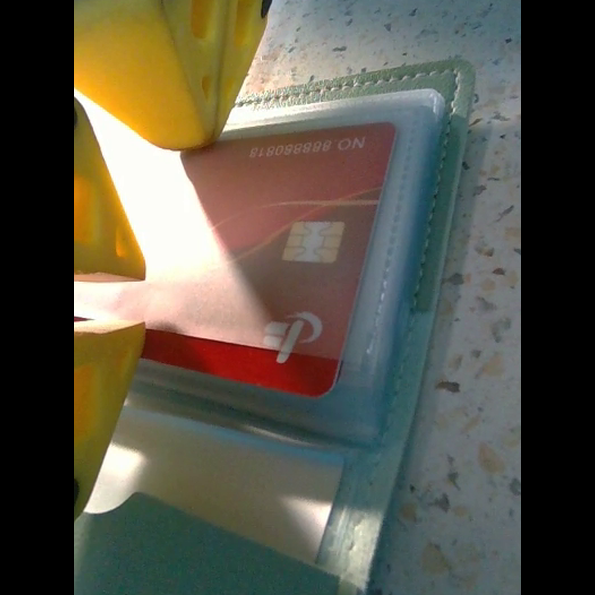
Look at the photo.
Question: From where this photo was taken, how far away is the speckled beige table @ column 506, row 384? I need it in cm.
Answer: 7.0

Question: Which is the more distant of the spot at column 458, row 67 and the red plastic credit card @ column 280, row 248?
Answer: spot at column 458, row 67

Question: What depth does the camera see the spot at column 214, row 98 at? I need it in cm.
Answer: 9.8

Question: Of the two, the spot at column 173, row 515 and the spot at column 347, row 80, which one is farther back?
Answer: spot at column 347, row 80

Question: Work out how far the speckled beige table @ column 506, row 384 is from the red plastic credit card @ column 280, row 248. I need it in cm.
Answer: 4.4

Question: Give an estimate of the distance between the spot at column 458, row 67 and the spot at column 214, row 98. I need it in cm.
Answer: 5.9

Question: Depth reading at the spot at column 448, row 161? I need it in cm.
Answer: 9.0

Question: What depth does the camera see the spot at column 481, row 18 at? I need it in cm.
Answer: 11.1

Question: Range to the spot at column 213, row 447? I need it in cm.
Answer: 7.5

